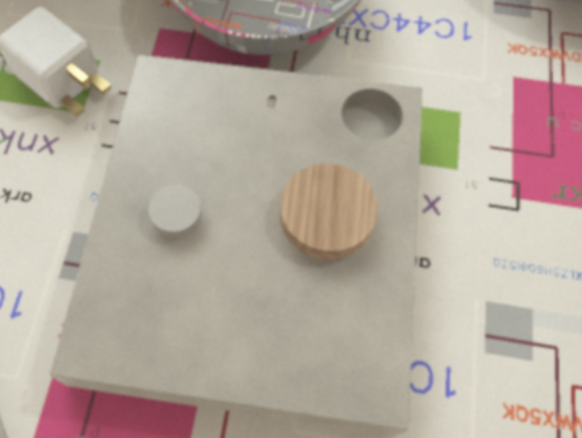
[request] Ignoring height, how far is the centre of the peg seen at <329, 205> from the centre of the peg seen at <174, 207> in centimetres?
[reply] ~8 cm
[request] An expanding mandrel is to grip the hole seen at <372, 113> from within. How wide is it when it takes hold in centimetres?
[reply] ~3 cm
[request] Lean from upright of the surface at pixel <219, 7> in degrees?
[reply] ~90°
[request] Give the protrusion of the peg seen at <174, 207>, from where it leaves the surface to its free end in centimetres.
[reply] ~1 cm
